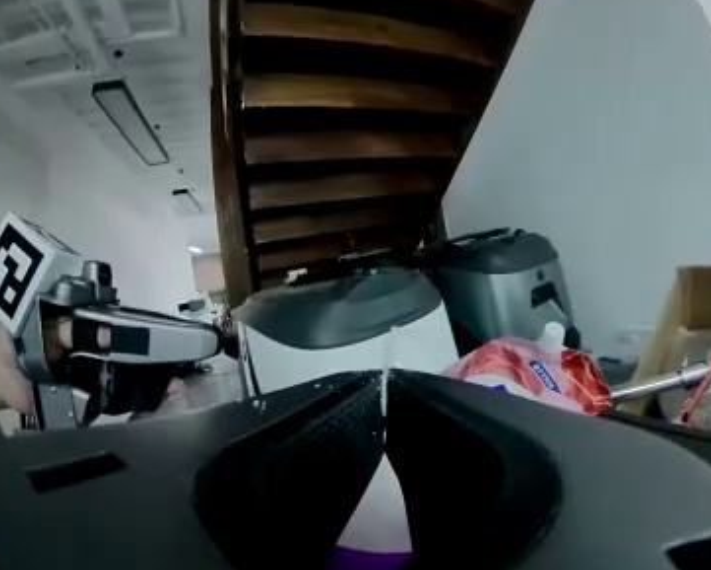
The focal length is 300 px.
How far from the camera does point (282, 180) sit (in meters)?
1.472

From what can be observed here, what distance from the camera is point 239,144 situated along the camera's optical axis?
3.731 feet

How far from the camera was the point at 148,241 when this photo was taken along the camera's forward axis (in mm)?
3391

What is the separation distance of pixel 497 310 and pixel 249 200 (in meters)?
1.245

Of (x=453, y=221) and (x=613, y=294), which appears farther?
(x=453, y=221)

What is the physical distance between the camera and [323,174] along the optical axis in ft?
5.081

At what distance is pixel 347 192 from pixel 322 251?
0.532m

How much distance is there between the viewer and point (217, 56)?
1111mm

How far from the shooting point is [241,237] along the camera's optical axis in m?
1.677

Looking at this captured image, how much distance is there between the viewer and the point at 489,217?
5.112 feet

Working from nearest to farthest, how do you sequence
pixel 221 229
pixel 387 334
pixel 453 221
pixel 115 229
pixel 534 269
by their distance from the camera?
pixel 387 334 < pixel 534 269 < pixel 221 229 < pixel 453 221 < pixel 115 229

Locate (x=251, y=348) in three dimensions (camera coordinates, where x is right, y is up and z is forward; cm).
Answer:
(-26.2, -16.3, 74.8)

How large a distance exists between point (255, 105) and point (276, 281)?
1216 mm

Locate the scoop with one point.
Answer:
[373,511]

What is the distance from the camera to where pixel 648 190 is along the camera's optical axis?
763mm

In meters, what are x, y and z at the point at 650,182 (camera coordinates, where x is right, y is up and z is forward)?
(1.091, 0.325, 0.745)

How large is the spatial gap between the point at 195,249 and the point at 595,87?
528.3 cm

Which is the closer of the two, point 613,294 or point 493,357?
point 493,357
